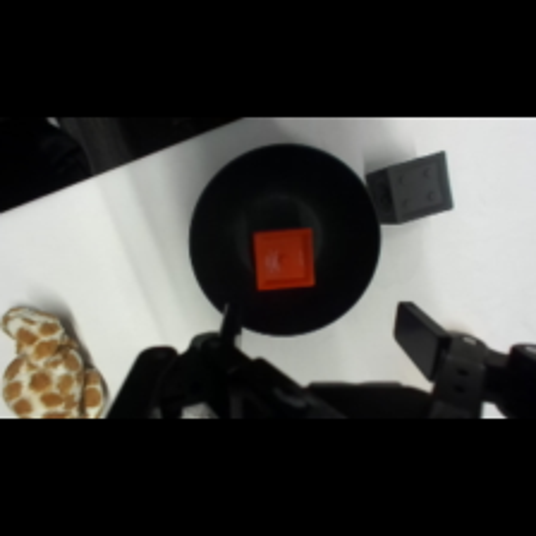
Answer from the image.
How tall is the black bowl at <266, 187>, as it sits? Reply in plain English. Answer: I'd say 6.3 centimeters.
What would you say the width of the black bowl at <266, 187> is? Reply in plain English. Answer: About 17.6 centimeters, judging by the image.
